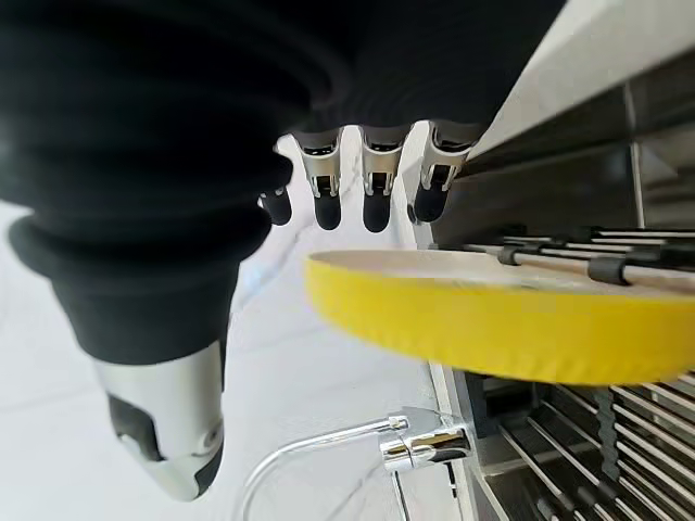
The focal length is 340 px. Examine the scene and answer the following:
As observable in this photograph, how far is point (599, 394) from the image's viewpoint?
25.8 centimetres

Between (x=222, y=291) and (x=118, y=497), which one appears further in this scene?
(x=118, y=497)

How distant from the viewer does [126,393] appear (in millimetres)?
63

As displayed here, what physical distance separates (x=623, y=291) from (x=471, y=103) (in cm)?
10.1

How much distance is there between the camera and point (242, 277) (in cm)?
48.4

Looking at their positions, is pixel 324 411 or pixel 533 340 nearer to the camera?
pixel 533 340

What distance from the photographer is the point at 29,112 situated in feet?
0.12

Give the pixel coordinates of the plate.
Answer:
(488, 321)

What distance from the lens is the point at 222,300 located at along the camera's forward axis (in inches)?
2.51

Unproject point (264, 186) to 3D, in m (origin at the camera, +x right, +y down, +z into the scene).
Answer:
(-0.012, -0.016, 0.060)

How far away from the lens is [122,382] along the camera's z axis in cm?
6.2

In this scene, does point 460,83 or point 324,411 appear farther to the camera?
point 324,411

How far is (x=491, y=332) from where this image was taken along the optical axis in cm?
10.0

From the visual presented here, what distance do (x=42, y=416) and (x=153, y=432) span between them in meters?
0.59

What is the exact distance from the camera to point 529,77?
0.522ft

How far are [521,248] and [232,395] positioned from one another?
1.446 ft

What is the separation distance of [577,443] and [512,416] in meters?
0.06

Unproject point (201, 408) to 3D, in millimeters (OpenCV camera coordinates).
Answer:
(-27, 27, 70)
